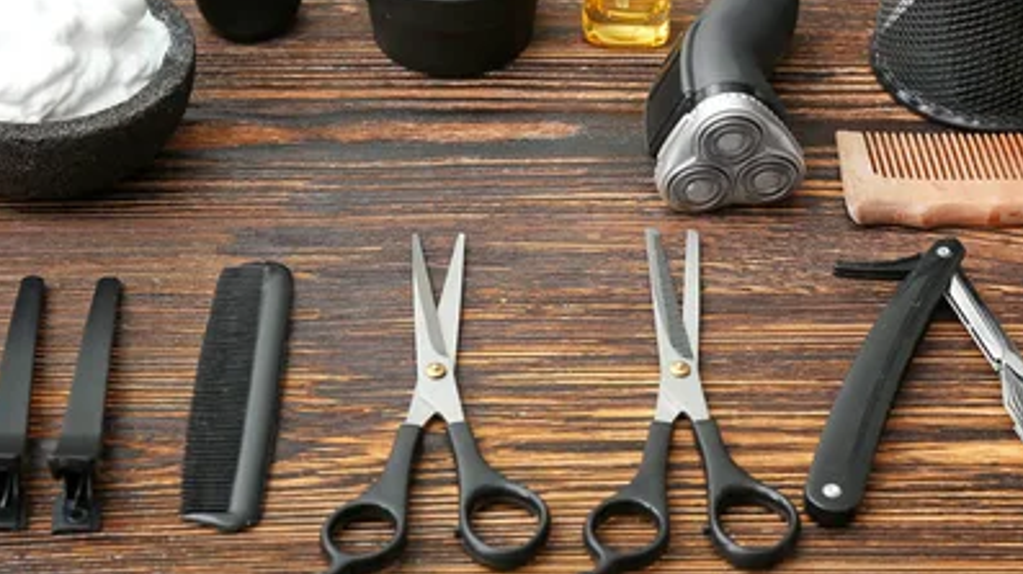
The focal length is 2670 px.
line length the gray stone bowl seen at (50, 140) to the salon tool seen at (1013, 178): 16.0 inches.
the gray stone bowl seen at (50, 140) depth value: 43.3 inches.
